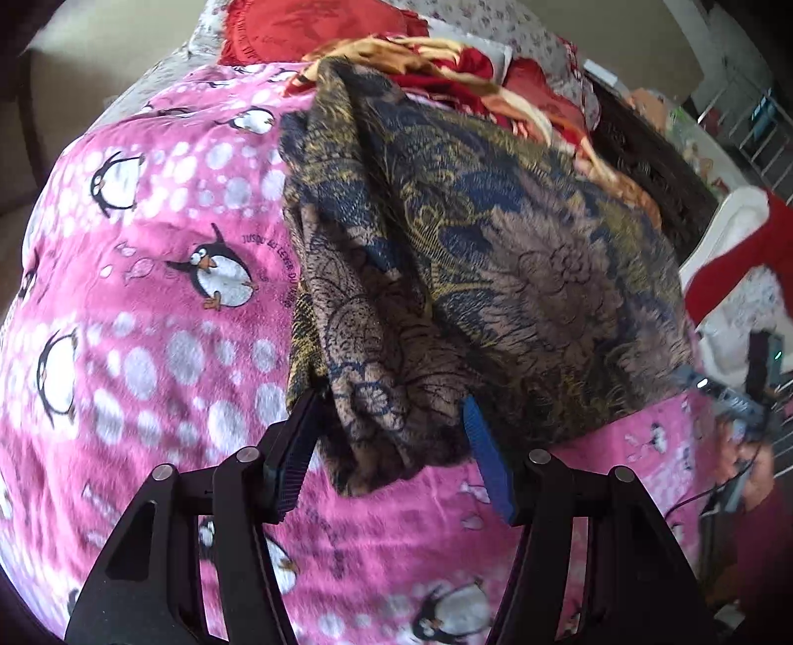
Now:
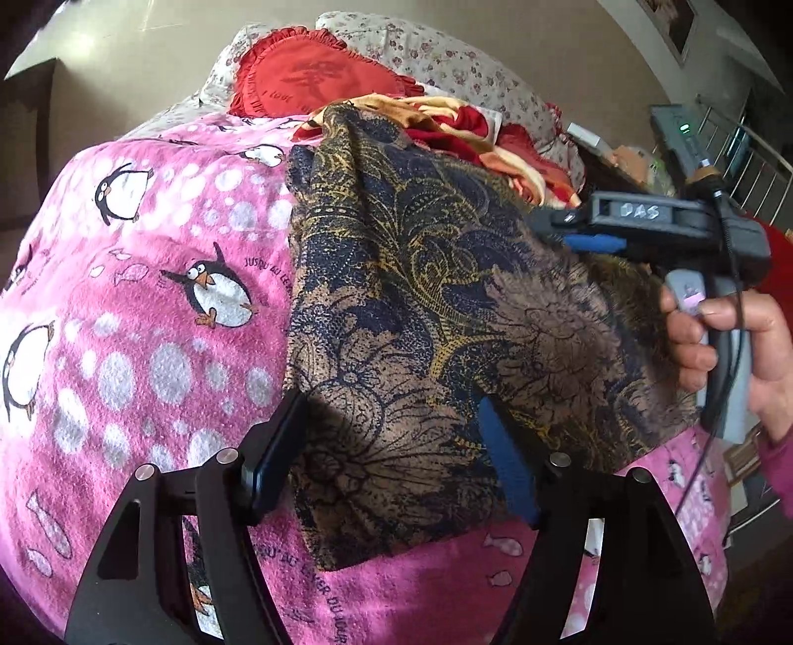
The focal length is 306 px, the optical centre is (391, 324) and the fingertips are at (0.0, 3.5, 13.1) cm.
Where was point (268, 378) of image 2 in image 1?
[271, 346]
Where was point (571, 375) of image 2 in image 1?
[560, 326]
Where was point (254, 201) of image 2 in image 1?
[247, 175]
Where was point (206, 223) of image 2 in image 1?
[202, 205]
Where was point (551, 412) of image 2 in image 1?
[533, 360]
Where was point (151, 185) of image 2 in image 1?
[144, 171]
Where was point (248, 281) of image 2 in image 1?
[247, 258]
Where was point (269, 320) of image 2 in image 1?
[269, 294]
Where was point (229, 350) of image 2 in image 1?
[234, 328]
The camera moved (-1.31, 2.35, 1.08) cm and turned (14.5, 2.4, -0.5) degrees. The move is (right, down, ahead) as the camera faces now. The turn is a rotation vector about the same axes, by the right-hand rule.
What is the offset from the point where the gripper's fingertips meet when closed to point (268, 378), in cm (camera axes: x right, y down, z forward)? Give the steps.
In image 1: (271, 346)
Lens distortion: small
With the camera's turn undone = (271, 346) rotated by (-14.5, -2.4, 0.5) degrees = (249, 427)
Parallax in y = 427 − 378 = 49 px
Pixels from centre = 427 − 324 = 103 px
Depth = (focal length × move down − pixels from centre × move ahead) ÷ parallax = (306 × 2.35 − 103 × 1.08) ÷ 49 = (719.1 − 111.24) ÷ 49 = 607.86 ÷ 49 = 12.4 cm
Right of the camera ≈ -5.4 cm
Down from the camera ≈ 2.4 cm
Offset = (right, down, depth) − fingertips = (-5.4, 2.4, 12.4) − (0.0, 3.5, 13.1) = (-5.4, -1.1, -0.7) cm
Would closing now pinch that exact spot? no
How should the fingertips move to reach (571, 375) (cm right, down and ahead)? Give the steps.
In image 1: (560, 326)
Lens distortion: too large to triangulate
Estimated depth ≈ 17.4 cm
Right of the camera ≈ 11.8 cm
Down from the camera ≈ 3.3 cm
Offset = (right, down, depth) − fingertips = (11.8, 3.3, 17.4) − (0.0, 3.5, 13.1) = (11.8, -0.2, 4.3) cm
Would closing now pinch that exact spot? no
